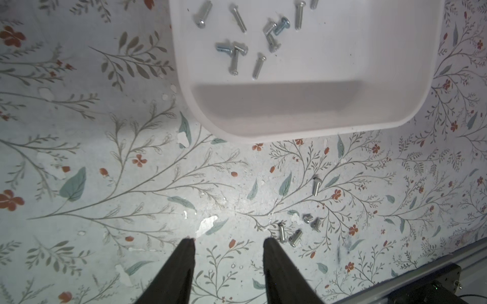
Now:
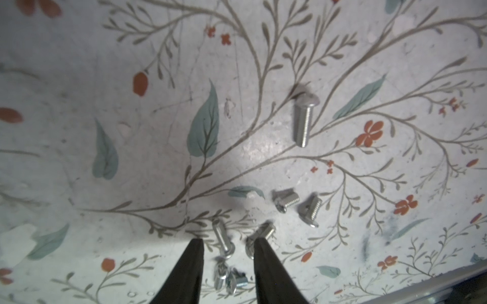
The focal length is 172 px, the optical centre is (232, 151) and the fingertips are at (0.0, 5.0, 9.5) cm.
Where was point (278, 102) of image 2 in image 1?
[308, 179]
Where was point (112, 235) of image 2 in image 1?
[241, 226]
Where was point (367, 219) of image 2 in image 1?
[338, 235]
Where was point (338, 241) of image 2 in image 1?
[326, 247]
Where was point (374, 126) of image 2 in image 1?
[338, 191]
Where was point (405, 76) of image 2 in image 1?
[345, 175]
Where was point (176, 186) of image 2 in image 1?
[270, 206]
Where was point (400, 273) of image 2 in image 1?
[357, 277]
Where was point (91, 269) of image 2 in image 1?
[224, 245]
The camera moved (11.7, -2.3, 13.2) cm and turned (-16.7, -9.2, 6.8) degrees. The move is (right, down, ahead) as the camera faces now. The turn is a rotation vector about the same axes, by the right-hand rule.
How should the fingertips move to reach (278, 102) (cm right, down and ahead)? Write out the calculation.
In image 1: (308, 179)
Lens distortion: small
Without the rotation = (308, 179) rotated by (16.7, 9.2, -6.8) degrees = (344, 117)
Disparity in x = 344 − 278 = 66 px
Pixels from centre = 344 − 232 = 112 px
Depth = (focal length × move right − pixels from centre × move ahead) / disparity = (172 × 11.7 − 112 × 13.2) / 66 = (2012.4 − 1478.4) / 66 = 534 / 66 = 8.1 cm
Right of the camera = (x − centre x) × depth / focal length = (278 − 232) × 8.1 / 172 = 2.2 cm
Down from the camera = (y − centre y) × depth / focal length = (102 − 151) × 8.1 / 172 = -2.3 cm
From the fingertips = (right, down, depth) − fingertips = (2.2, -2.3, 8.1) − (0.0, 5.0, 9.5) = (2.2, -7.3, -1.4) cm
Between the fingers? no
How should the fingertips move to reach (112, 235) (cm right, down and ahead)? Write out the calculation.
In image 1: (241, 226)
Lens distortion: small
Without the rotation = (241, 226) rotated by (16.7, 9.2, -6.8) degrees = (273, 170)
Disparity in x = 273 − 112 = 161 px
Pixels from centre = 273 − 232 = 41 px
Depth = (focal length × move right − pixels from centre × move ahead) / disparity = (172 × 11.7 − 41 × 13.2) / 161 = (2012.4 − 541.2) / 161 = 1471.2 / 161 = 9.1 cm
Right of the camera ≈ -6.4 cm
Down from the camera ≈ 4.2 cm
From the fingertips = (right, down, depth) − fingertips = (-6.4, 4.2, 9.1) − (0.0, 5.0, 9.5) = (-6.4, -0.8, -0.4) cm
Between the fingers? no
